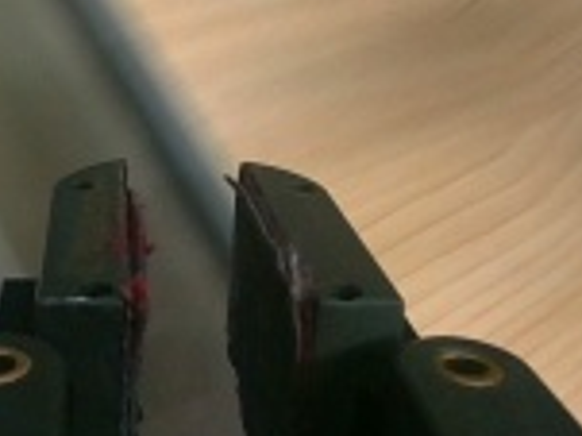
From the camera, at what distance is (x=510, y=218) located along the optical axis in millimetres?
266

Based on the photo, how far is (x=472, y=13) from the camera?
11.65 inches

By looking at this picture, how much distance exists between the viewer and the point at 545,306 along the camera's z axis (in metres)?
0.257

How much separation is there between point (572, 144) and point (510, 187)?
0.033 meters

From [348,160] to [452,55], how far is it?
0.061m

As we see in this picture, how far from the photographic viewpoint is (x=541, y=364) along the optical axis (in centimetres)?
24.8

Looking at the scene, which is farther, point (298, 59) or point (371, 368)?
point (298, 59)

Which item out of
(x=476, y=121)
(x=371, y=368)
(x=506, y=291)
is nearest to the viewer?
(x=371, y=368)

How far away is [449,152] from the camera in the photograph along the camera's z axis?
26.6 centimetres

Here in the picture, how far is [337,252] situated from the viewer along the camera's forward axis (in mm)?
88

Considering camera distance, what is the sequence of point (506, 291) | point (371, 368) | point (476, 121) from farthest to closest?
1. point (476, 121)
2. point (506, 291)
3. point (371, 368)

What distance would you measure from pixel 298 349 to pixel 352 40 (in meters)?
0.202

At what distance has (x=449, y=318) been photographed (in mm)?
241

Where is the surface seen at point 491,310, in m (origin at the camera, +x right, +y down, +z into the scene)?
(0.053, 0.025, 0.249)

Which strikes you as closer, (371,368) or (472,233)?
(371,368)

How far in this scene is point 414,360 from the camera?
0.077 metres

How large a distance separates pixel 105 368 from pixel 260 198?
0.031m

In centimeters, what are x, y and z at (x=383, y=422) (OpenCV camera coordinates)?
(0.8, 1.8, 7.8)

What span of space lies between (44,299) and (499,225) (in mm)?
205

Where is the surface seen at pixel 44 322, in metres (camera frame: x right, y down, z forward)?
(-0.023, 0.010, 0.074)

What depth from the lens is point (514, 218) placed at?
0.266 meters

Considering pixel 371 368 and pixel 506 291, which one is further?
pixel 506 291

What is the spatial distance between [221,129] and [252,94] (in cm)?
1.6
